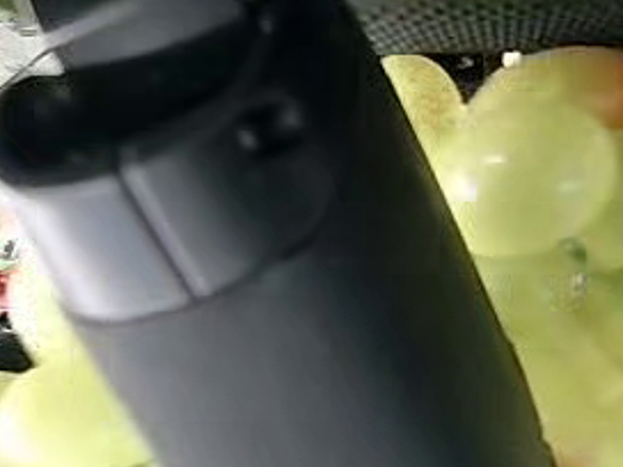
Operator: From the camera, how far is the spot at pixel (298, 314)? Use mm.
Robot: 65 millimeters
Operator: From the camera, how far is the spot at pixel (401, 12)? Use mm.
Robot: 82 millimeters
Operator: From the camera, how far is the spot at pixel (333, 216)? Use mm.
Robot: 62 millimeters
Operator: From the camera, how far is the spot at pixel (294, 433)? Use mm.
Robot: 68 millimeters
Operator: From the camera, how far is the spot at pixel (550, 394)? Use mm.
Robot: 98 millimeters
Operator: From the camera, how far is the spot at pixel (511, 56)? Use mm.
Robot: 101 millimeters
